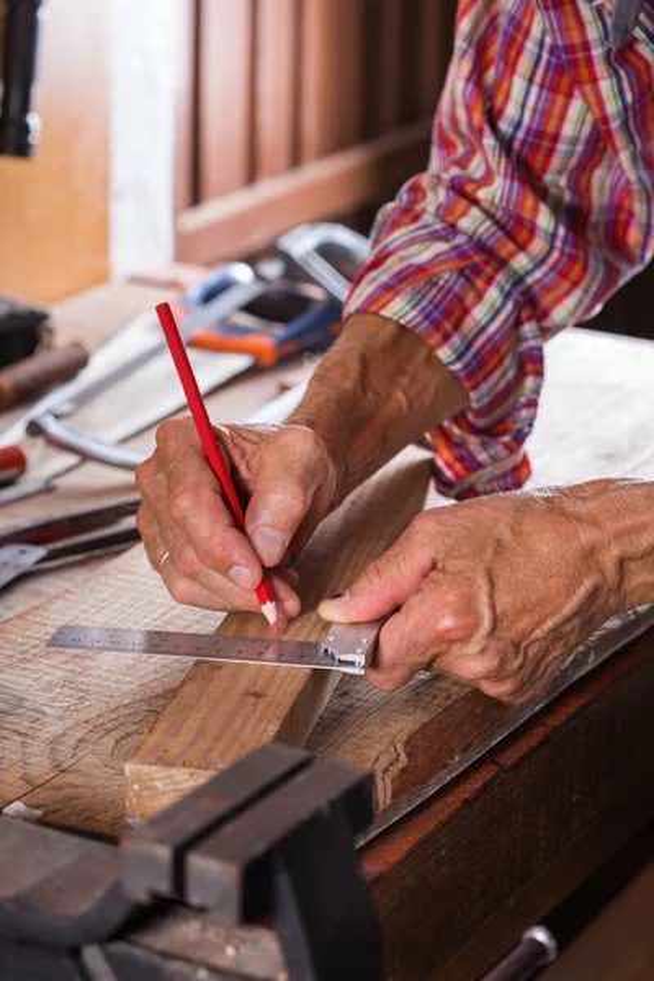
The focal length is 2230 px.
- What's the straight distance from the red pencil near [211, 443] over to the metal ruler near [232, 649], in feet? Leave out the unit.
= 0.4
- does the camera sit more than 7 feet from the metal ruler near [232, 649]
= no
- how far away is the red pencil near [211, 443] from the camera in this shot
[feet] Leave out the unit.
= 4.2
